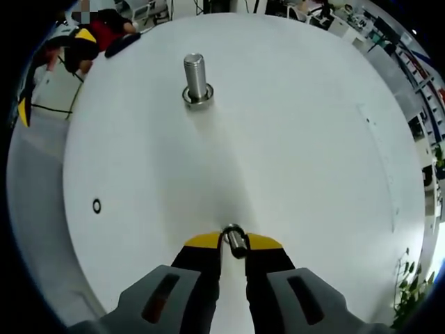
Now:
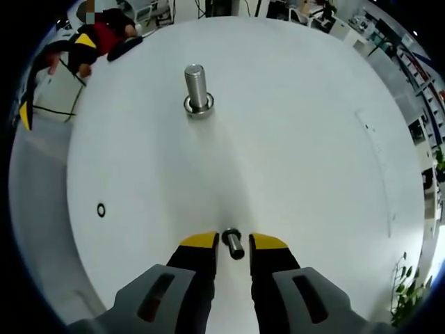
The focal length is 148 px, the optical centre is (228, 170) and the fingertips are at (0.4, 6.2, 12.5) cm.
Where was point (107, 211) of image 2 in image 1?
[103, 207]
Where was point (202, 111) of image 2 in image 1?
[201, 101]
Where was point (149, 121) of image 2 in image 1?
[146, 114]
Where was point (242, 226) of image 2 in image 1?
[243, 224]
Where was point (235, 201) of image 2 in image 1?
[235, 198]
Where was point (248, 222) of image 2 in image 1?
[249, 220]
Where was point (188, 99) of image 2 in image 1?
[186, 90]
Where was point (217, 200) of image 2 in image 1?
[216, 196]
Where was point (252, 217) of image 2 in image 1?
[253, 215]
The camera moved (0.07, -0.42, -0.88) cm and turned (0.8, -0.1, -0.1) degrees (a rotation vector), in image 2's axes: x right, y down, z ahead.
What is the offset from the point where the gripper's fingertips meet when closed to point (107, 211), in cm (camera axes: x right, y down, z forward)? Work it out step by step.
In image 1: (103, 207)
Lens distortion: too large to triangulate
Depth ≈ 13.6 cm
Right of the camera ≈ -15.3 cm
Down from the camera ≈ 5.2 cm
Offset = (right, down, depth) - fingertips = (-15.3, 5.2, 13.6) - (0.4, 6.2, 12.5) = (-15.7, -1.0, 1.1) cm
Between the fingers? no
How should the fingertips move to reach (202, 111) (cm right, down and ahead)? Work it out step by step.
In image 1: (201, 101)
Lens distortion: small
Corrected for the turn = (201, 101) rotated by (-0.8, 0.1, 0.1) degrees = (202, 103)
Parallax in y = 103 - 111 = -8 px, too small to triangulate
Depth ≈ 15.6 cm
Right of the camera ≈ -2.9 cm
Down from the camera ≈ -6.7 cm
Offset = (right, down, depth) - fingertips = (-2.9, -6.7, 15.6) - (0.4, 6.2, 12.5) = (-3.3, -12.9, 3.1) cm
Between the fingers? no
